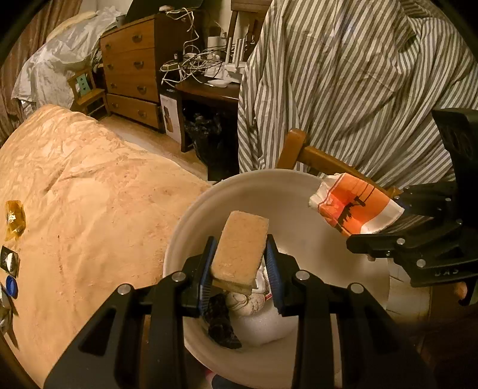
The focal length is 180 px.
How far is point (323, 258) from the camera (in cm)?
26.8
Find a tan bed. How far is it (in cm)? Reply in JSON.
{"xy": [90, 194], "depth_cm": 20.1}
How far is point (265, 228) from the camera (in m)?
0.110
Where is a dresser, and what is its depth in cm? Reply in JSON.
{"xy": [134, 68], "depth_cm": 80.4}
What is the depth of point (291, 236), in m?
0.302
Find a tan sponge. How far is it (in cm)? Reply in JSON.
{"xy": [240, 247], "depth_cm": 9.9}
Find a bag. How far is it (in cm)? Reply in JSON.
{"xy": [355, 209], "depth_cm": 15.1}
